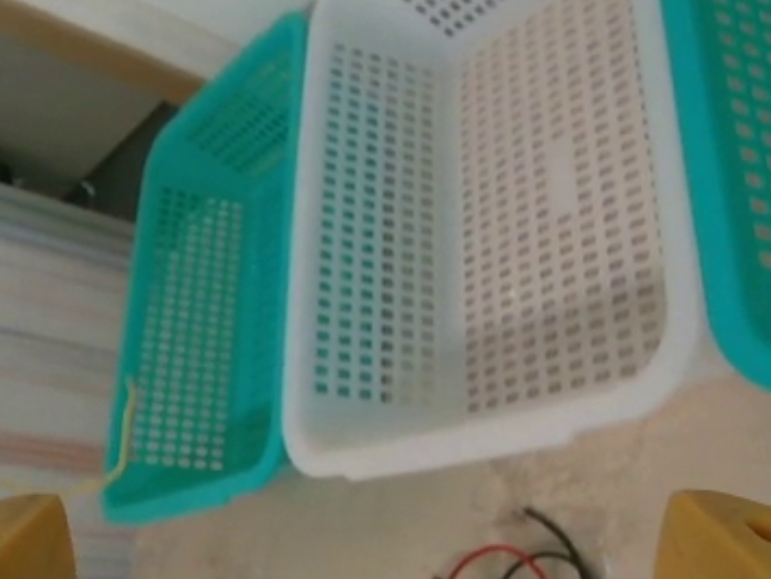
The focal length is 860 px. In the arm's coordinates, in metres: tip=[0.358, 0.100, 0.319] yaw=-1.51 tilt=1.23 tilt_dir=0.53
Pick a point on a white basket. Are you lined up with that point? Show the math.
White basket: at (494, 269)
Where the gripper would land, going straight down: right of the image
Error right in the image ~ -0.244 m
Error up in the image ~ 0.224 m
Image right, in the arm's axes = (cos(yaw), sin(yaw)) = (cos(-1.51), sin(-1.51)) = (0.061, -0.998)
Image up, in the arm's axes = (-sin(yaw), cos(yaw)) = (0.998, 0.061)
Move = error right * image right + error up * image up = -0.244 * (0.061, -0.998) + 0.224 * (0.998, 0.061) = (0.209, 0.257) m
New position = tip + move = (0.358, 0.100) + (0.209, 0.257) = (0.567, 0.357) m
Distance to move = sqrt(0.209**2 + 0.257**2) = 0.331 m
Lined up (within 0.02 m)? 0.331 >= 0.02, so no
